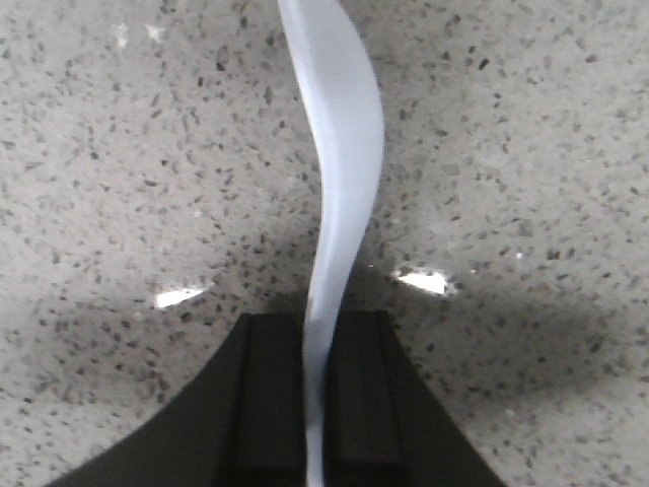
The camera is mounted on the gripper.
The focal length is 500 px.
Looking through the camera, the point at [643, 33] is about 12.4 cm away.
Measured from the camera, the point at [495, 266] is 12.8 cm away.
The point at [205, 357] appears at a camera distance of 13.0 cm.
